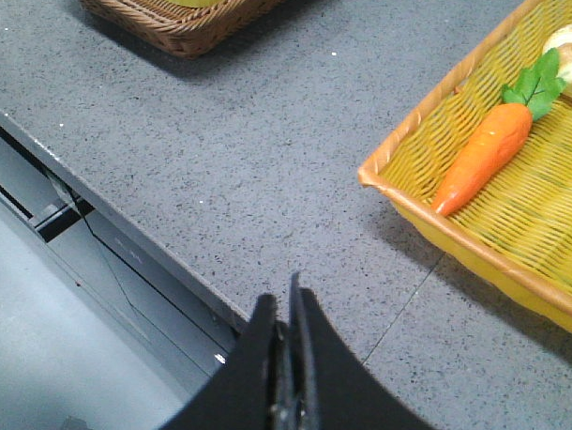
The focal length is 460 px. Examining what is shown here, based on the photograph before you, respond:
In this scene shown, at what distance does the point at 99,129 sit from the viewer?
0.426m

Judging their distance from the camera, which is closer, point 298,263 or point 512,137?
point 298,263

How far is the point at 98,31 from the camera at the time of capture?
20.28 inches

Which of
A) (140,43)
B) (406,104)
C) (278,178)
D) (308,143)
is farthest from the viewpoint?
(140,43)

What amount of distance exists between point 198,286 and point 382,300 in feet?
0.443

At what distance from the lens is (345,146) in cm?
42.4

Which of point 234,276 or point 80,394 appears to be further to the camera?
point 80,394

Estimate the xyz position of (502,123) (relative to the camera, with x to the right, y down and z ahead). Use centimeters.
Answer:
(17.8, -7.5, 38.4)

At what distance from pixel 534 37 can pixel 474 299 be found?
0.915ft

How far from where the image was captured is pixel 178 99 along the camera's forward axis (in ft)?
1.487

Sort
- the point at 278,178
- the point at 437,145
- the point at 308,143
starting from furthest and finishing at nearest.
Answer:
the point at 308,143, the point at 278,178, the point at 437,145

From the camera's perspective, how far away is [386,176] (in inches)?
12.92

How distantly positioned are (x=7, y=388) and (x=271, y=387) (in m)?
1.238

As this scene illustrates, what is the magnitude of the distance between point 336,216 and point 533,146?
196 millimetres

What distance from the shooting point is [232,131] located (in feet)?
1.410

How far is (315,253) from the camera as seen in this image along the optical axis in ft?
1.170

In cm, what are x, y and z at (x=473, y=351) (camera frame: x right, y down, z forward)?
(12.5, 9.1, 31.7)

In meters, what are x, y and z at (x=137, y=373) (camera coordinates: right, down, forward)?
(-0.349, 0.370, 1.098)

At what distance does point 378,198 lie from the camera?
389 mm

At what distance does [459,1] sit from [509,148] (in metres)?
0.289

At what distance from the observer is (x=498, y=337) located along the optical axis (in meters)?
0.324

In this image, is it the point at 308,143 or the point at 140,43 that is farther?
the point at 140,43

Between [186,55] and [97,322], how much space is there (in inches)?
35.18
